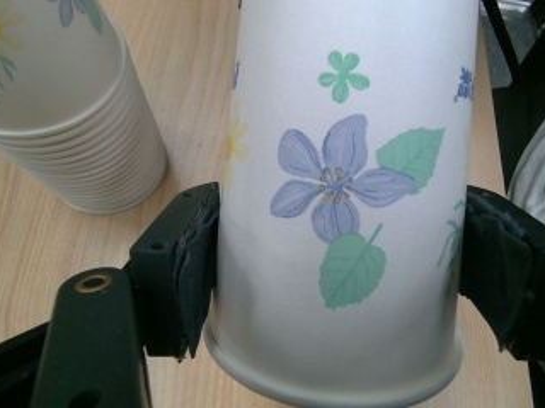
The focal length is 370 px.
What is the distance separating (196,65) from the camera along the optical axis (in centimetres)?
27.6

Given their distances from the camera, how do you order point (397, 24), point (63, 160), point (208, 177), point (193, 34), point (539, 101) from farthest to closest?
point (539, 101) > point (193, 34) > point (208, 177) > point (63, 160) > point (397, 24)

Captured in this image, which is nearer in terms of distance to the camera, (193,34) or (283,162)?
(283,162)

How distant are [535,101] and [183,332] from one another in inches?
15.29

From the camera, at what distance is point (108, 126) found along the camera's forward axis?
16.7cm

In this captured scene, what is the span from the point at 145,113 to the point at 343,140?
0.512 feet

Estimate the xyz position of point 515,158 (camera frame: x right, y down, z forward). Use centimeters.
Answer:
(21.0, -3.9, 30.5)

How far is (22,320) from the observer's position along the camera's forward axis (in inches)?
8.32

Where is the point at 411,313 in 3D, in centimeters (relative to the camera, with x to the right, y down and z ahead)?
(2.6, 2.1, 6.7)

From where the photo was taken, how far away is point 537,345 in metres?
0.069

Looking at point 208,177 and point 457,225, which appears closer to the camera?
point 457,225

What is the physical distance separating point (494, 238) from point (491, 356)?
193 mm

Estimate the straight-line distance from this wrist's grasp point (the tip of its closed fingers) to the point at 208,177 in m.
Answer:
0.148

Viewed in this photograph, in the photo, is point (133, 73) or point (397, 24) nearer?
point (397, 24)

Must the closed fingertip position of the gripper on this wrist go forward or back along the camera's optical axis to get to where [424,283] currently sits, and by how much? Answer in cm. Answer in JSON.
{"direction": "back", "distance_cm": 4.5}

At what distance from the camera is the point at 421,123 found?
2.57 inches

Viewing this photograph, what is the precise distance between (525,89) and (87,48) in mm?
380

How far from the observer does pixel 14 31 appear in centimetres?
11.5

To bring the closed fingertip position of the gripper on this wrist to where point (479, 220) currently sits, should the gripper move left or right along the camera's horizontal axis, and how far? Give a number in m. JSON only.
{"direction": "right", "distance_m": 0.029}

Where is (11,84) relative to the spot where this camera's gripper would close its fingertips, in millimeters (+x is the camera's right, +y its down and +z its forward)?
(-103, -47, 14)

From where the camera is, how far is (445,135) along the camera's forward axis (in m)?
0.068

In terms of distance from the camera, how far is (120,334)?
0.184 feet

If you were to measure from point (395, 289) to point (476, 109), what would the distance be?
0.271 metres

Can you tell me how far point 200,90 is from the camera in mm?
269

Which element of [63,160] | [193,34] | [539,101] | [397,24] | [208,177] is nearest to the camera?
[397,24]

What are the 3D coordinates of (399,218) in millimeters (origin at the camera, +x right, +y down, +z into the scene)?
(23, 3, 66)
